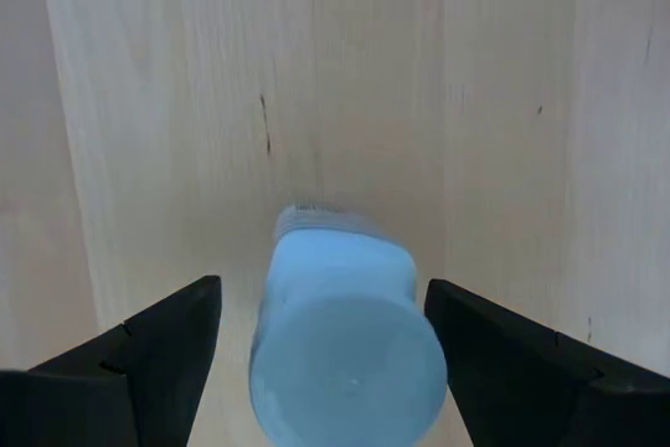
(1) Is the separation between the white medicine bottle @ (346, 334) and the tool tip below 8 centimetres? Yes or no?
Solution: Yes
